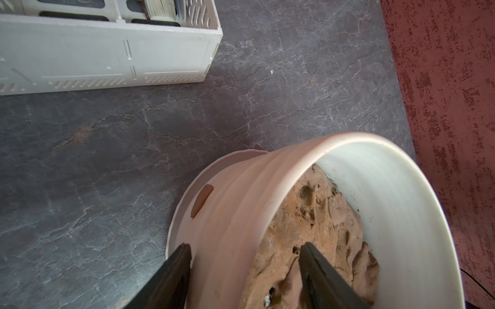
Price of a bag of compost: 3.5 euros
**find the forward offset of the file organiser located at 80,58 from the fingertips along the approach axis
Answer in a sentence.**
Measured along the approach axis, the fingertips are short of the file organiser located at 80,58 by 0.100 m.

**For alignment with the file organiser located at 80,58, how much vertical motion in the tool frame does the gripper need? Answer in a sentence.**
For the arm to point straight at the file organiser located at 80,58, its up/down shift in the gripper's own frame is 0.089 m up.

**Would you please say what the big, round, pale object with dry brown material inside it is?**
It is a plant pot with dry soil in it.

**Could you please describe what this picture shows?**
A pale plant pot of dry, cracked soil is on a dark grey surface near a white plastic basket, with a red textured area on the right and dark gripper fingers at the bottom.

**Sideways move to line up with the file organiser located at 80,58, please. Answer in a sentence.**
The arm's lateral step to align the jaws with the file organiser located at 80,58 is 0.138 m to the left.

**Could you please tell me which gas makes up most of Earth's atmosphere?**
Nitrogen

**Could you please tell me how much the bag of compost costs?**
3.5 euros

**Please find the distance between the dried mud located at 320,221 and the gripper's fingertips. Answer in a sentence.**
The distance from the fingertips to the dried mud located at 320,221 is 0.092 m.

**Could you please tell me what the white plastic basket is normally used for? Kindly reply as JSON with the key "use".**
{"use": "storing and organising small items"}

